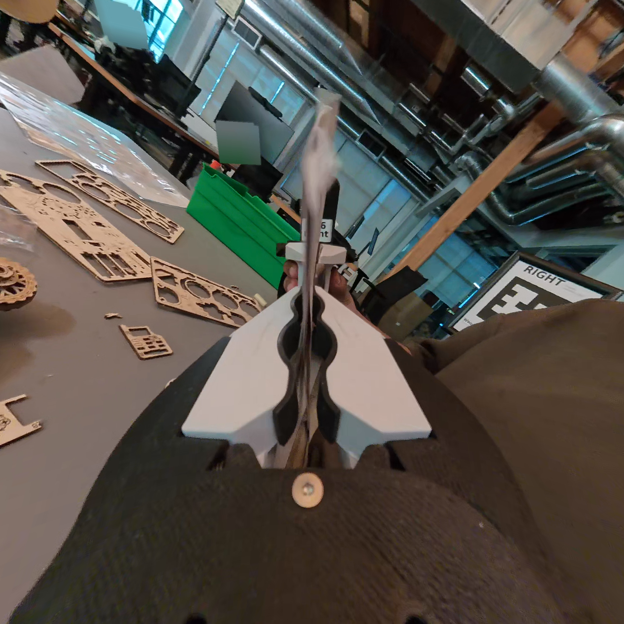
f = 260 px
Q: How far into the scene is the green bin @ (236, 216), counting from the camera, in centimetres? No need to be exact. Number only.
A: 53
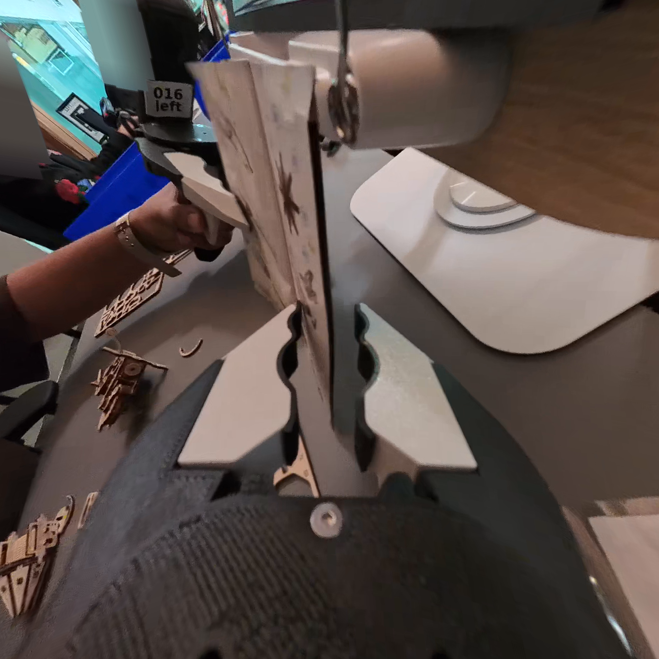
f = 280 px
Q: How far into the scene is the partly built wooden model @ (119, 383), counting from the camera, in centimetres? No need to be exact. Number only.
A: 28
